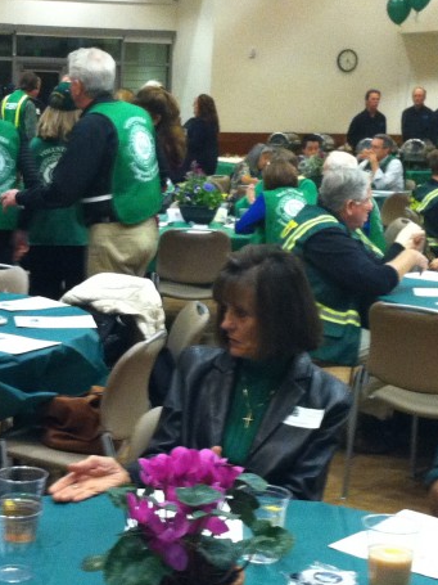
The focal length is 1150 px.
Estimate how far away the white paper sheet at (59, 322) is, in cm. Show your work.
Opposite edges: (14, 322), (95, 321)
Physical size ≈ 31.1 cm
Size in the image = √((95 - 14)² + (322 - 321)²) = 81 px
Distance = focal length · physical size / size in the image = 1150 · 31.1 / 81 = 441.5 cm
